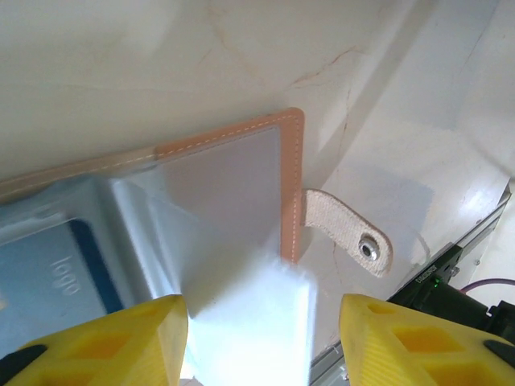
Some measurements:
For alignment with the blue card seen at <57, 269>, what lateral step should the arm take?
5.1 centimetres left.
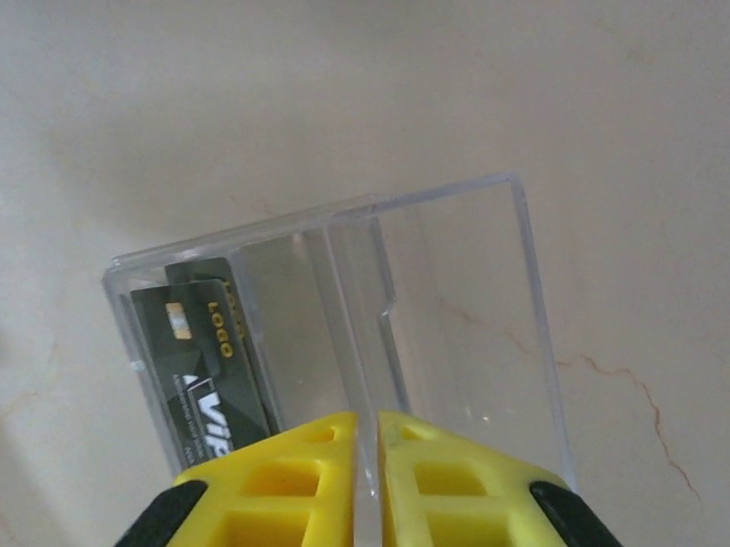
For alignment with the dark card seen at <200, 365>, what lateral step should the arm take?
4.7 centimetres left.
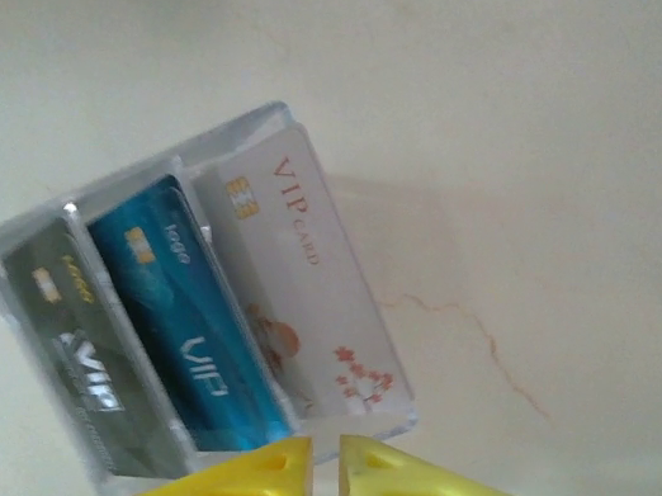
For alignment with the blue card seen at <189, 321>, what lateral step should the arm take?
4.2 centimetres left.
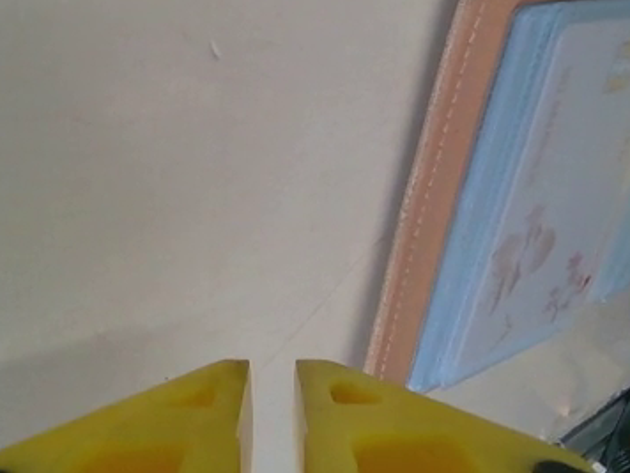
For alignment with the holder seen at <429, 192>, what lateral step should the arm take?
3.2 centimetres right.
